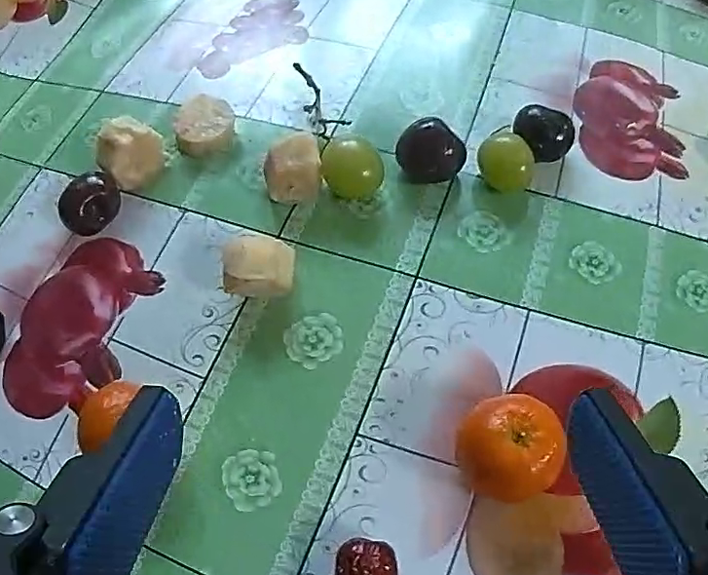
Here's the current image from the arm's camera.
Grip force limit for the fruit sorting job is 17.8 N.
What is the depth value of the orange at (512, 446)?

177 mm.

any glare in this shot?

Yes, there's bright glare washing out the tablecloth near the top of the image.

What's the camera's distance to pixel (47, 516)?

78 mm.

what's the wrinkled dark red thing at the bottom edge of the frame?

It looks like a dried red date (jujube).

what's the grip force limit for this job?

17.8 N

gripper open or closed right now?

It's open, with the two jaws spread wide apart.

